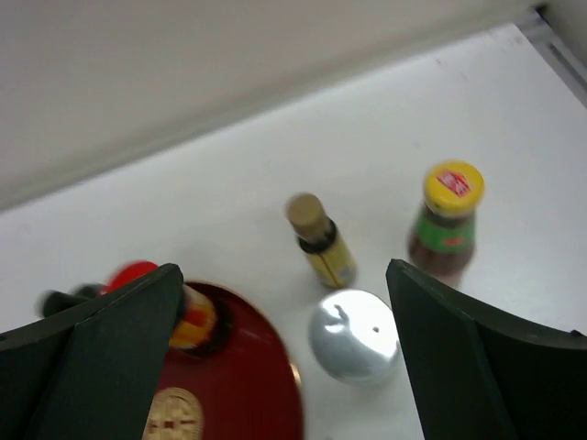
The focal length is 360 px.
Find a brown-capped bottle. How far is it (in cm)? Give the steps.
Location: (321, 242)
Edge pixels: (303, 250), (338, 231)
Span in pixels = sqrt((338 - 303)^2 + (250 - 231)^2) = 40 px
Physical span ≈ 3.4 cm
Depth = focal length * physical span / span in pixels = 360 * 3.4 / 40 = 30.6 cm
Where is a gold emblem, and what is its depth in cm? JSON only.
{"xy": [176, 416], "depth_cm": 37.8}
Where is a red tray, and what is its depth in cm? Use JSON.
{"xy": [235, 393], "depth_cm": 37.2}
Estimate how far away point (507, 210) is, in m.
0.382
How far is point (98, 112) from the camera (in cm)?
52.2
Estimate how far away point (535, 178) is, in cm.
38.8
